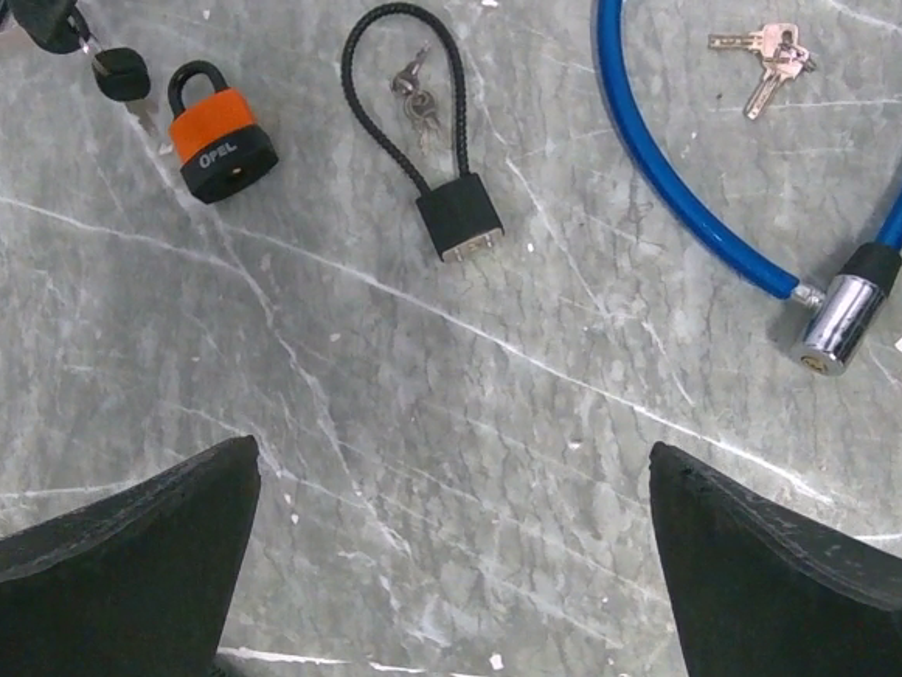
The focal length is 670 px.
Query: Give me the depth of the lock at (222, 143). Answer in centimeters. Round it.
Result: About 33 cm from the camera.
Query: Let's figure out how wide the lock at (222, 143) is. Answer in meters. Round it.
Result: I'd estimate 0.04 m.
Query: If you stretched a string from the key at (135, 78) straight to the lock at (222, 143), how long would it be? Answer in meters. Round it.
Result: Around 0.06 m, point to point.
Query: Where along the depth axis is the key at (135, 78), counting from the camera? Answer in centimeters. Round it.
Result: Its depth is about 34 cm.
